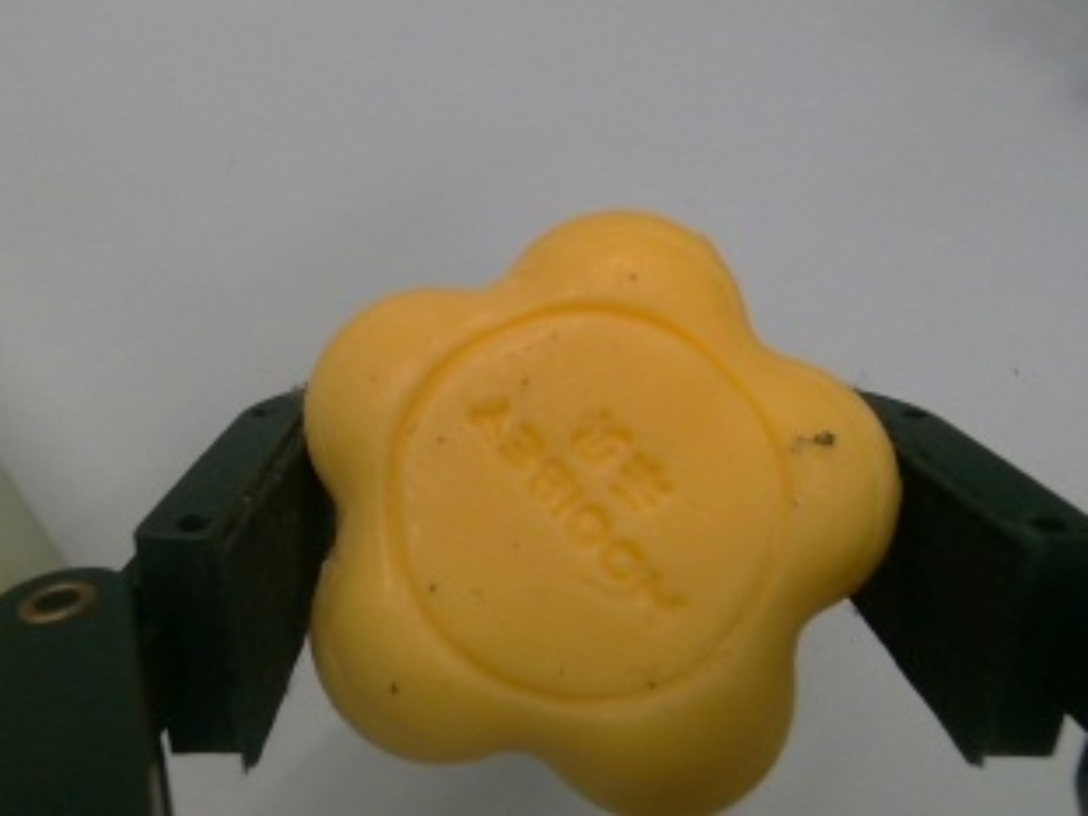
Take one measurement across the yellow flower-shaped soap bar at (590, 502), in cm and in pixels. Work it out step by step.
Actual span ≈ 5.8 cm
Edges: (309, 430), (868, 573)
Apparent span = √((868 − 309)² + (573 − 430)²) = 577 px
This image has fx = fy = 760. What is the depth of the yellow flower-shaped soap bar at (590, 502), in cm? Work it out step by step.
Depth = focal length × actual span ÷ apparent span = 760 × 5.8 ÷ 577 = 7.6 cm
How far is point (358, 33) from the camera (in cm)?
25.4
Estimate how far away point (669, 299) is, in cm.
7.4
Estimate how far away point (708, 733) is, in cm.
6.8
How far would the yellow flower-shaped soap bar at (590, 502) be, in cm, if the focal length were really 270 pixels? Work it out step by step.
Depth = focal length × actual span ÷ apparent span = 270 × 5.8 ÷ 577 = 2.7 cm
